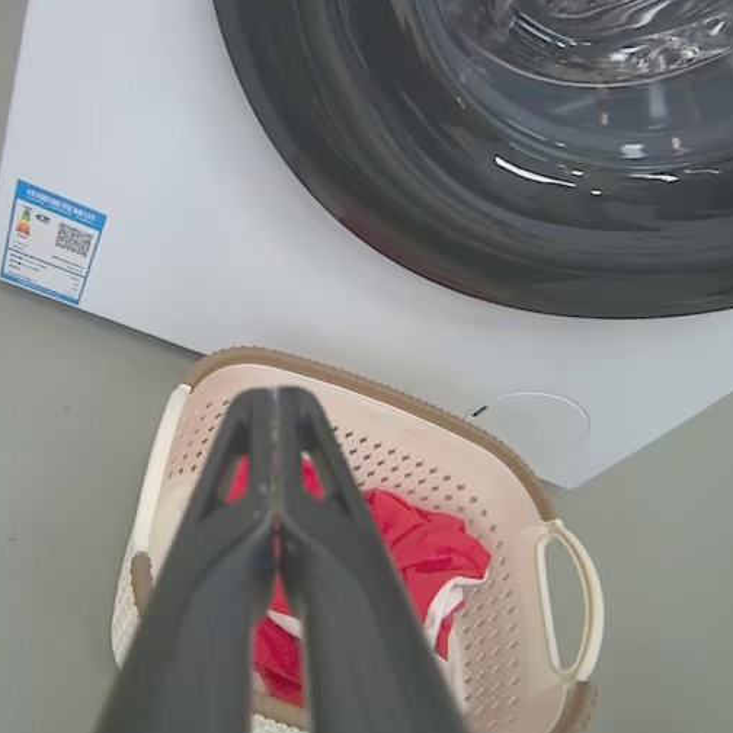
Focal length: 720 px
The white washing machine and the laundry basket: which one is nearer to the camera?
Comparing the white washing machine with the laundry basket, the nearer to the camera is the white washing machine.
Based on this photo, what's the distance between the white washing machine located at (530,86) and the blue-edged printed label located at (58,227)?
Measured in 3D, the distance from the white washing machine located at (530,86) to the blue-edged printed label located at (58,227) is 38.0 cm.
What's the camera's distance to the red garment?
The estimated depth of the red garment from the camera is 53.6 cm.
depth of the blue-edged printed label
The picture puts the blue-edged printed label at a depth of 59.8 cm.
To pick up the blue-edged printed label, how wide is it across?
The real width of the blue-edged printed label is roughly 7.3 cm.
